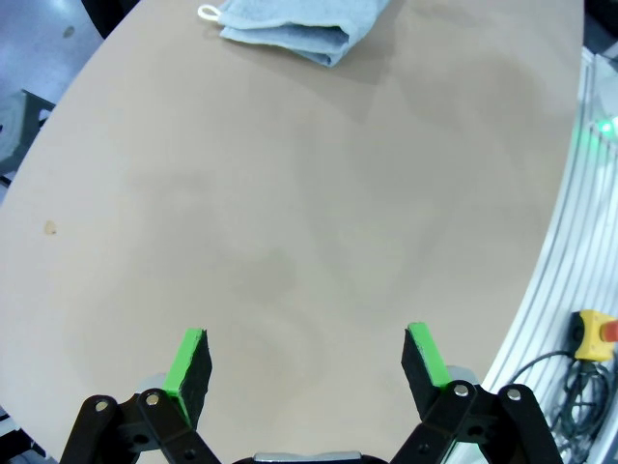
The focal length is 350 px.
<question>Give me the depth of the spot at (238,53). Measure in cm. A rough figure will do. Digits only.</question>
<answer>35</answer>
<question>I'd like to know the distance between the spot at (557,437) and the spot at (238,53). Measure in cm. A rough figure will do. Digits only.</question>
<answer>75</answer>
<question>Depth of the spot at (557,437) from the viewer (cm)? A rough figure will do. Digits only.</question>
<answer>42</answer>
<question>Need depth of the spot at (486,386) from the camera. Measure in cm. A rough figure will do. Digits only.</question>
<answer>45</answer>
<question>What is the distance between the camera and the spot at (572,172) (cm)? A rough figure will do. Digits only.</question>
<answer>50</answer>
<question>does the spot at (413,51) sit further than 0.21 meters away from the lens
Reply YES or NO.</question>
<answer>YES.</answer>
